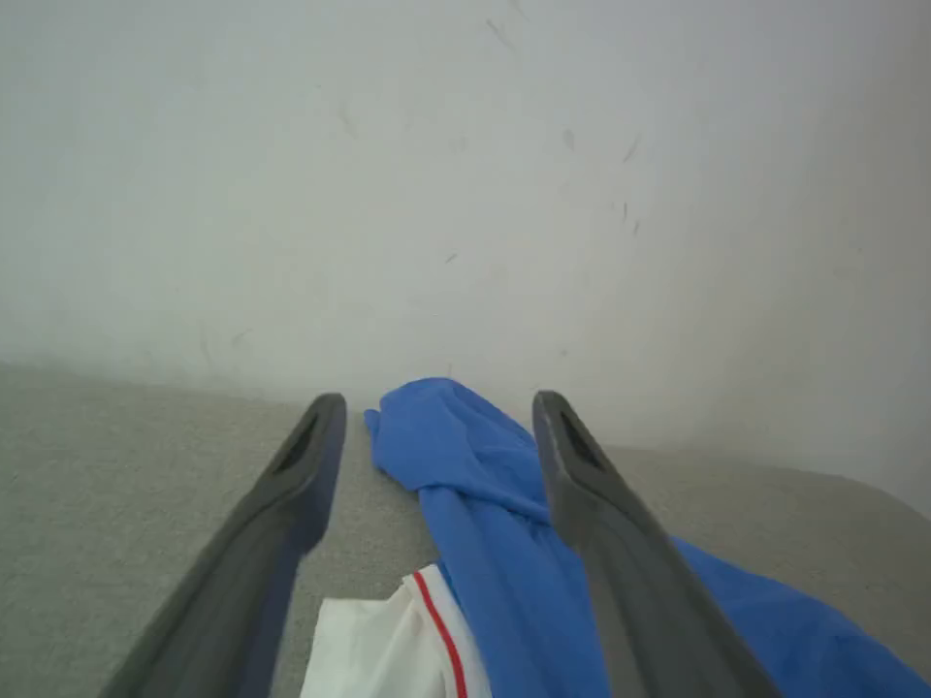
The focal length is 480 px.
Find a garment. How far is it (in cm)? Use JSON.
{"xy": [394, 650], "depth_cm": 20.5}
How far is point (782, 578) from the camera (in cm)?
33.5
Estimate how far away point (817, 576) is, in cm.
34.6
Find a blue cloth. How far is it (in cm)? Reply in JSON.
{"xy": [449, 444], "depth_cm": 32.4}
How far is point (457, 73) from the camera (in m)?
0.411
